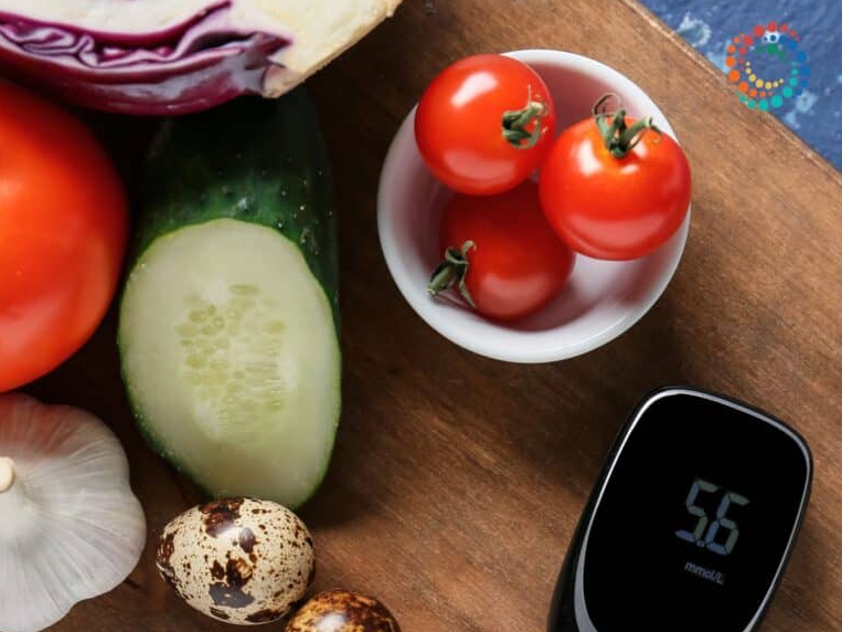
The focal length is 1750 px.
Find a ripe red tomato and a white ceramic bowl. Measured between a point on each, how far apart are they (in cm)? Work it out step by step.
Ripe red tomato: at (12, 254), depth ≈ 34.8 cm
White ceramic bowl: at (589, 282), depth ≈ 39.5 cm
Offset in the image plane ≈ 12.3 cm
Depth offset = 39.5 - 34.8 = 4.7 cm
Distance = sqrt(offset in the image plane^2 + depth offset^2) = sqrt(12.3^2 + 4.7^2) = 13.2 cm
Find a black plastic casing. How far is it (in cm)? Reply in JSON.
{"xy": [567, 623], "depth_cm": 38.6}
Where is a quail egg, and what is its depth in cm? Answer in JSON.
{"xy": [237, 559], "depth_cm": 37.3}
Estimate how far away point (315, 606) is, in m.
0.38
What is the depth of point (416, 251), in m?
0.39
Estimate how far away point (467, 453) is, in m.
0.40
